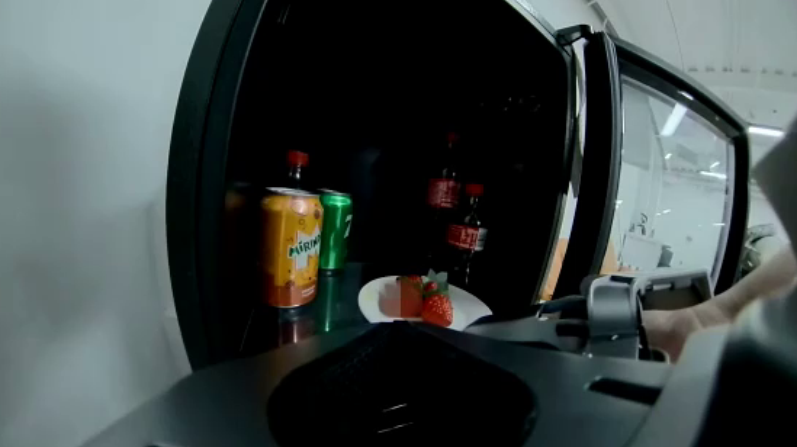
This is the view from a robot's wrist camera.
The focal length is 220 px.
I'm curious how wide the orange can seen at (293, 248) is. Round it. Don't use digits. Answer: five centimetres
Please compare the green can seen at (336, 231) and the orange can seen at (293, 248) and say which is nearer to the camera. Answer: the orange can
